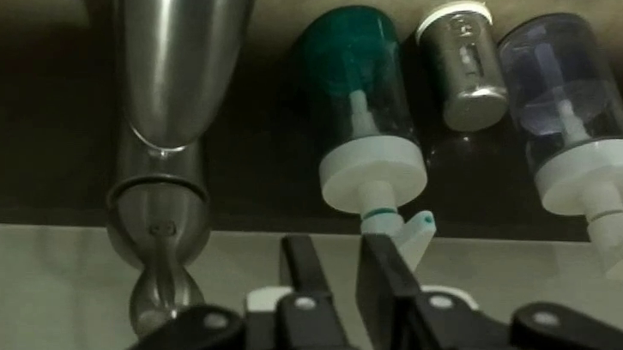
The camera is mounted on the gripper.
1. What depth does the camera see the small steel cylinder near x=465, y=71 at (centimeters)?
About 38.8 cm.
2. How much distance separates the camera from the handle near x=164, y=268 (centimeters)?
Around 26.0 cm.
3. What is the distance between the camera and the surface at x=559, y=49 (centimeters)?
I'd say 42.6 cm.
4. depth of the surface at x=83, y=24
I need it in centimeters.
38.2 cm.
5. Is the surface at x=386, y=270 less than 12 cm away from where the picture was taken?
No.
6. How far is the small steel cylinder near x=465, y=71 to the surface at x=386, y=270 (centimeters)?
Just about 26.1 cm.
